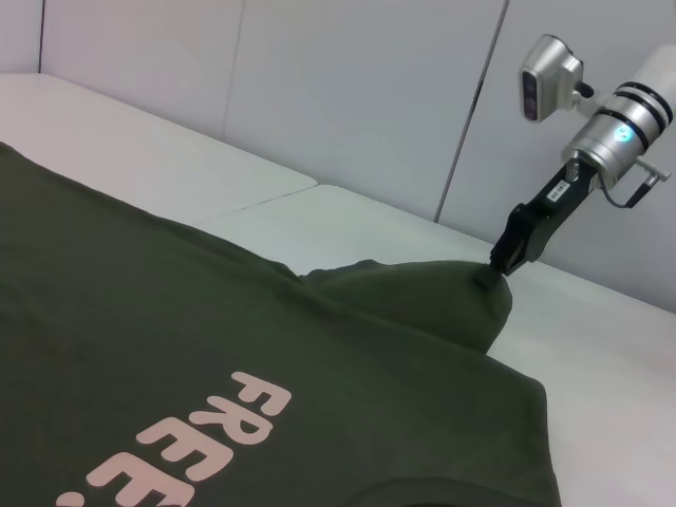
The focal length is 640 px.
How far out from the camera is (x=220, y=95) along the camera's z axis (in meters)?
1.006

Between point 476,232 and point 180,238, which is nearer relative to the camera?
point 180,238

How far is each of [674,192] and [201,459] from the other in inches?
25.96

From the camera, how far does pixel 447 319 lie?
581 millimetres

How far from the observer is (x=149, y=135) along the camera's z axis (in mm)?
949

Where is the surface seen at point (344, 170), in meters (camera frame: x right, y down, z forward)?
(0.021, -0.129, 0.950)

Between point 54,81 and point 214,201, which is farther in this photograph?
point 54,81

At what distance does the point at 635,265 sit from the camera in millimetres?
815

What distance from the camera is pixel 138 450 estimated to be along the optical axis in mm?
367

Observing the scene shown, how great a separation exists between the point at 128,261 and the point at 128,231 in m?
0.066

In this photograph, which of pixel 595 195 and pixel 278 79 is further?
pixel 278 79

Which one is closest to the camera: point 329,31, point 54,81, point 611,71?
point 611,71

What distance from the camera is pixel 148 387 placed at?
42.0 centimetres

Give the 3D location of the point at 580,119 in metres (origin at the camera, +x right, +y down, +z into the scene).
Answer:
(0.306, -0.169, 0.796)

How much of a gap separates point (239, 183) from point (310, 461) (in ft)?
1.729

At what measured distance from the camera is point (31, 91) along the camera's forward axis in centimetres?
100.5

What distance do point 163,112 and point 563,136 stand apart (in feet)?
2.043

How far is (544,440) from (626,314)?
35.3 cm

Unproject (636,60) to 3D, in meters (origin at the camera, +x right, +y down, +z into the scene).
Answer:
(0.356, -0.230, 0.757)

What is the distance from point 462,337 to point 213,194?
1.219ft

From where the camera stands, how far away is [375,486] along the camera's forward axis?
385 mm

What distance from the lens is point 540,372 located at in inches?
22.56

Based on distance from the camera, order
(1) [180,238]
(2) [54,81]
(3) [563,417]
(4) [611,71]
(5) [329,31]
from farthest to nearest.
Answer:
(2) [54,81]
(5) [329,31]
(4) [611,71]
(1) [180,238]
(3) [563,417]
